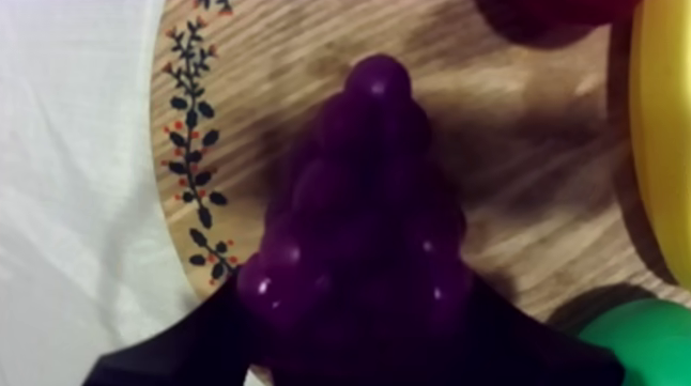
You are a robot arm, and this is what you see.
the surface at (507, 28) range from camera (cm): 12.7
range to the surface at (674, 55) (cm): 8.5
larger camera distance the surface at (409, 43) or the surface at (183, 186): surface at (183, 186)
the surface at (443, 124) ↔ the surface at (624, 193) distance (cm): 7.5
